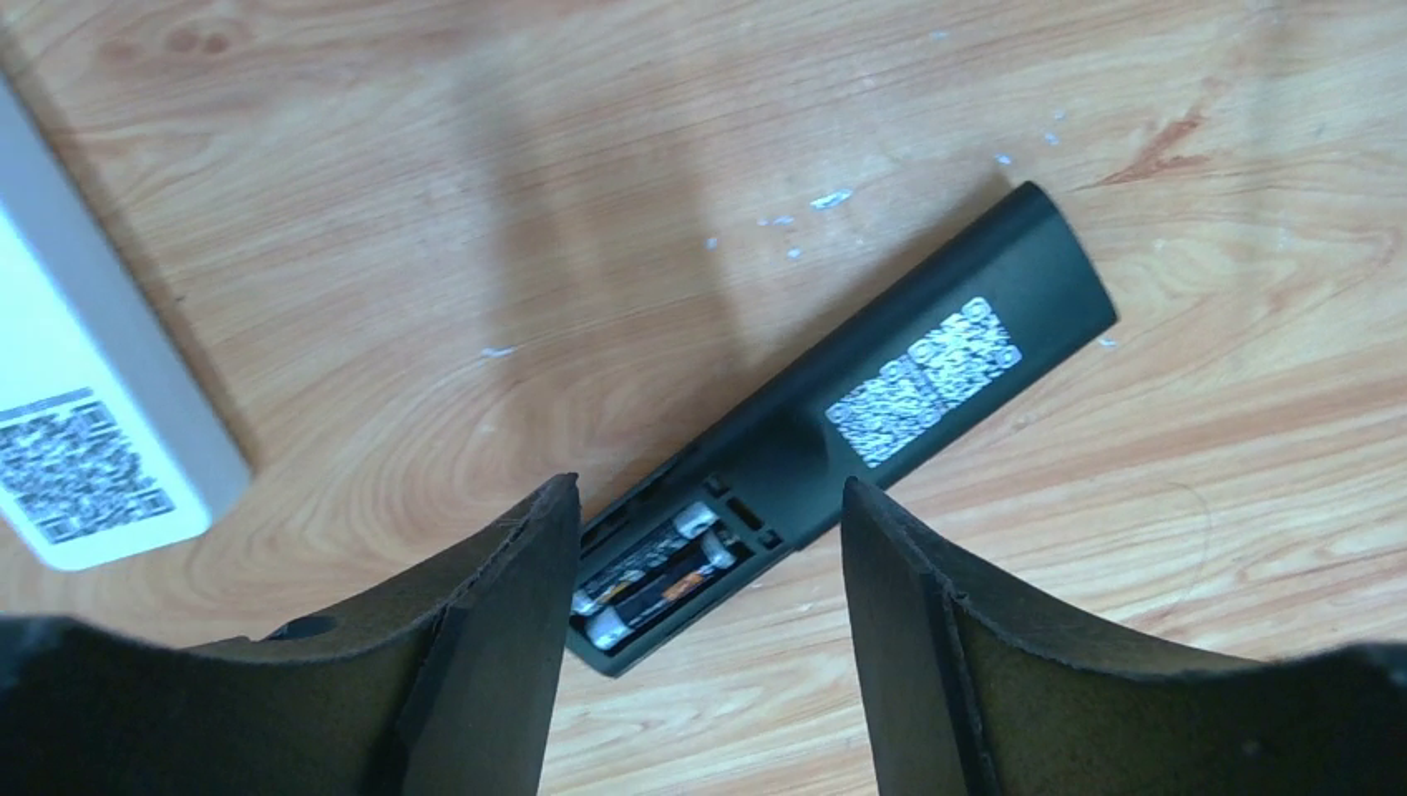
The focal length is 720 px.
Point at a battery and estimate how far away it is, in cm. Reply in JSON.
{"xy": [710, 559], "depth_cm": 17.0}
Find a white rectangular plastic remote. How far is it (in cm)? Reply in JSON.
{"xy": [125, 473], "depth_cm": 13.7}
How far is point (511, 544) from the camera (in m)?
0.102
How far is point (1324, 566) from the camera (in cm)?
21.0
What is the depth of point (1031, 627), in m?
0.076
